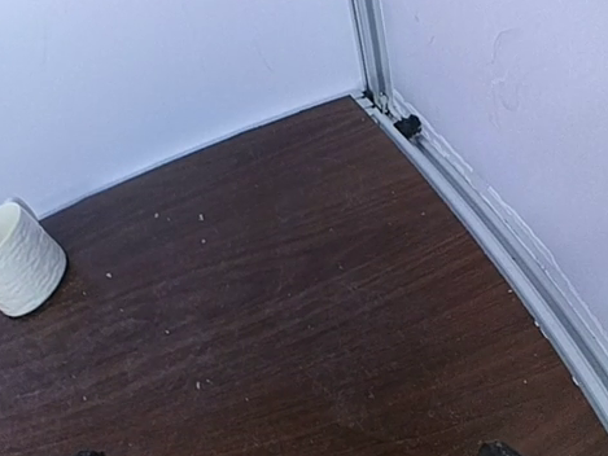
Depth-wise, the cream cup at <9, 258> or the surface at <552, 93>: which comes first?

surface at <552, 93>

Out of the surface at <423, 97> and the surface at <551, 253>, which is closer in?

surface at <551, 253>

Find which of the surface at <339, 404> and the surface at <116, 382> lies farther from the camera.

surface at <116, 382>

